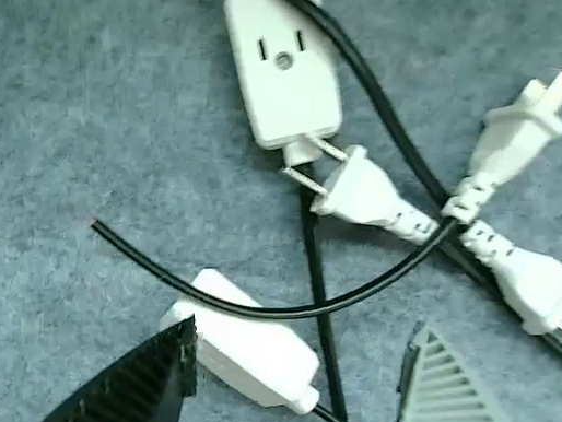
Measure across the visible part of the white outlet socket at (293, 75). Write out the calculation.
Physical size ≈ 2.9 cm
Edge pixels: (241, 87), (335, 67)
Apparent size = √((335 - 241)² + (87 - 67)²) = 96 px
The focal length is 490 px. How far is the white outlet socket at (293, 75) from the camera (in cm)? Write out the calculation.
Distance from the camera = focal length · physical size / apparent size = 490 · 2.9 / 96 = 14.8 cm
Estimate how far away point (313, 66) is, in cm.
15.1
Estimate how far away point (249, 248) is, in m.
0.175
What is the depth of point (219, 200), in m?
0.175
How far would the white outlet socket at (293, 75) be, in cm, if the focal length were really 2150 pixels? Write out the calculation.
Distance from the camera = focal length · physical size / apparent size = 2150 · 2.9 / 96 = 64.9 cm
